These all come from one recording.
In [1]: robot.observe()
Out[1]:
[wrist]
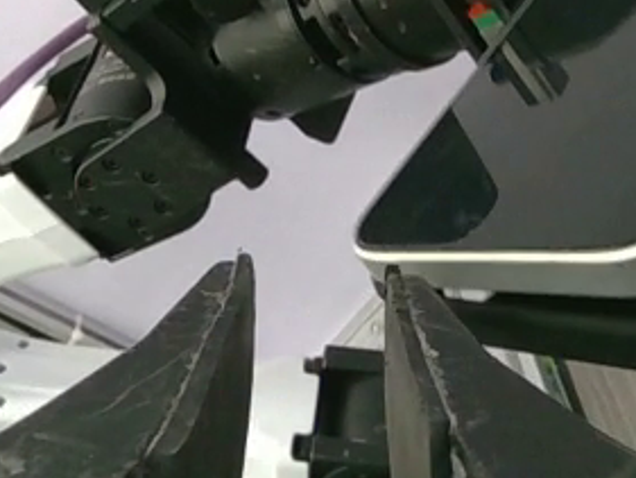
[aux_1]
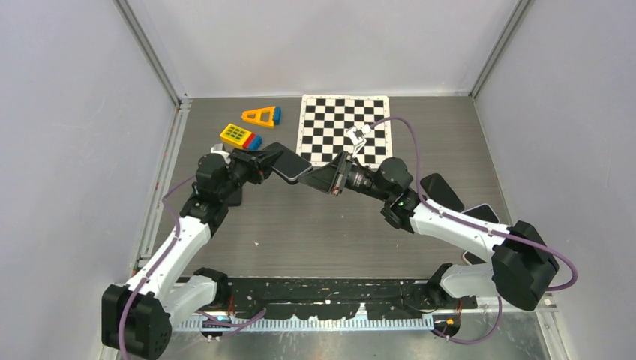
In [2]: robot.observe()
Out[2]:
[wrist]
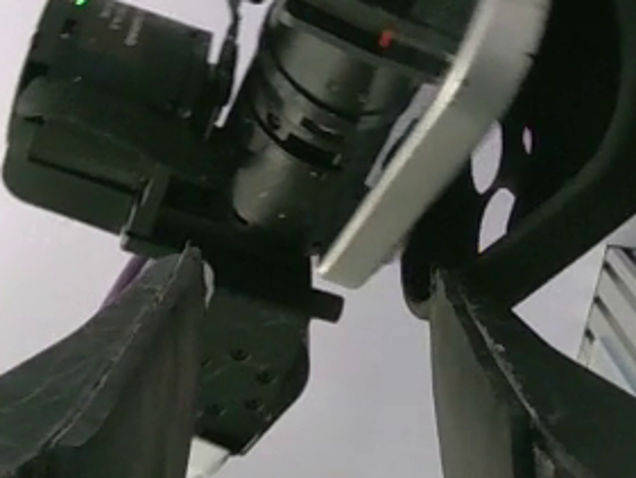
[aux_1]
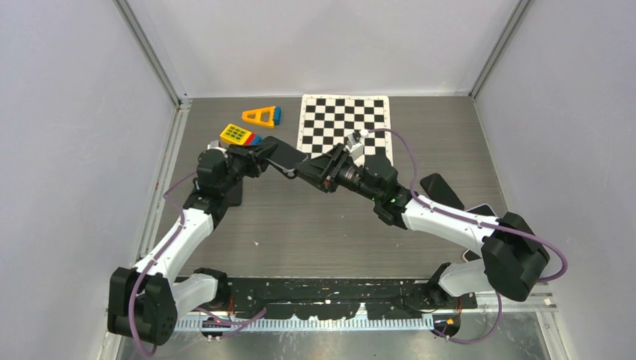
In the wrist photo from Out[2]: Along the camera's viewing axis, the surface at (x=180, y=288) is 13.3cm out.
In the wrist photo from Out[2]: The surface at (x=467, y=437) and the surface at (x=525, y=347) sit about 1.2cm from each other.
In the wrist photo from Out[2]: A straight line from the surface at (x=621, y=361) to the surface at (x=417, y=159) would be 63.0cm long.
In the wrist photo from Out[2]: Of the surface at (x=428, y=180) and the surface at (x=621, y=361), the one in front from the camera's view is the surface at (x=428, y=180).
